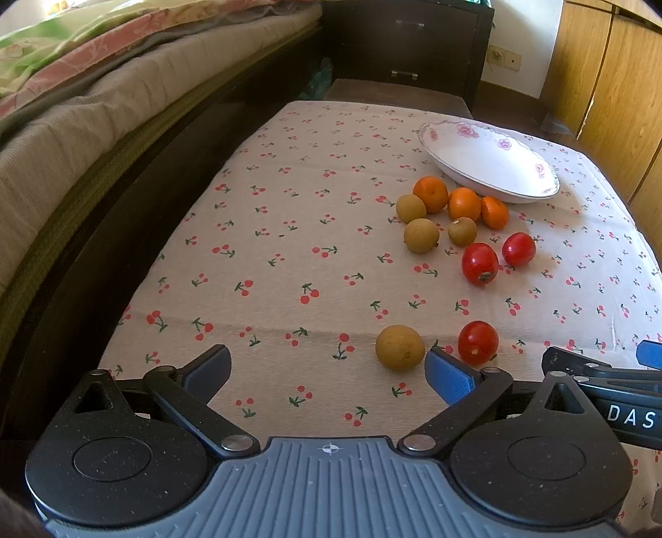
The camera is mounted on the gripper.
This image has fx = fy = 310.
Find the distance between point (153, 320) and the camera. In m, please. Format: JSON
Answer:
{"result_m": 0.190}
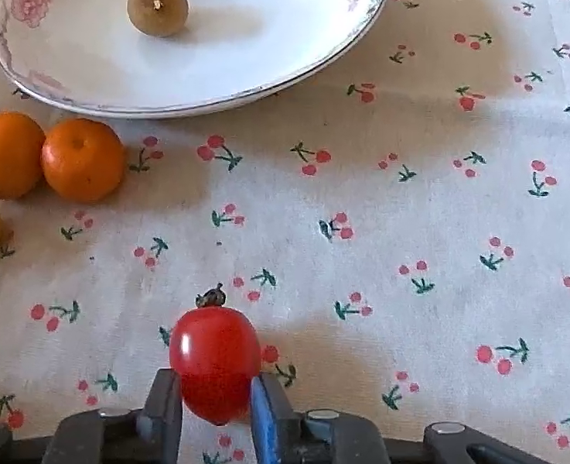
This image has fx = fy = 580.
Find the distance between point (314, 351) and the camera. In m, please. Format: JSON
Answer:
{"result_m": 0.186}
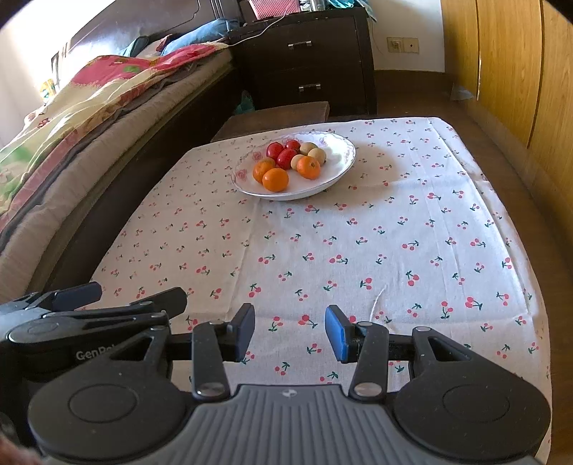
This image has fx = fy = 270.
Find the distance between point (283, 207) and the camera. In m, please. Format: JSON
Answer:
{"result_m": 0.348}
